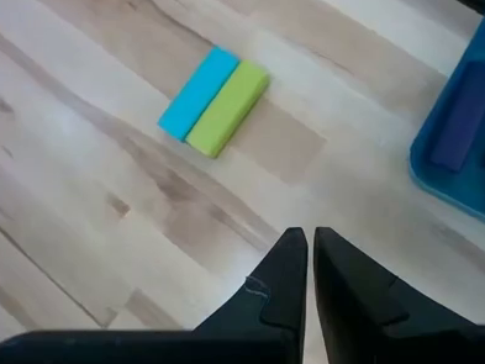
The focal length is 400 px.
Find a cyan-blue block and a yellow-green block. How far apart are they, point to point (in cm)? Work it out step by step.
Cyan-blue block: at (183, 114), depth ≈ 30.4 cm
Yellow-green block: at (243, 89), depth ≈ 29.8 cm
Gap across the image ≈ 4.9 cm
Depth gap = 30.4 - 29.8 = 0.6 cm
Total distance = √(gap across the image² + depth gap²) = √(4.9² + 0.6²) = 4.9 cm
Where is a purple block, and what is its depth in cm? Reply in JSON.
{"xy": [470, 96], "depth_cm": 27.2}
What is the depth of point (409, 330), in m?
0.058
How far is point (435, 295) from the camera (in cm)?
27.4
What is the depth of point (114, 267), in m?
0.315
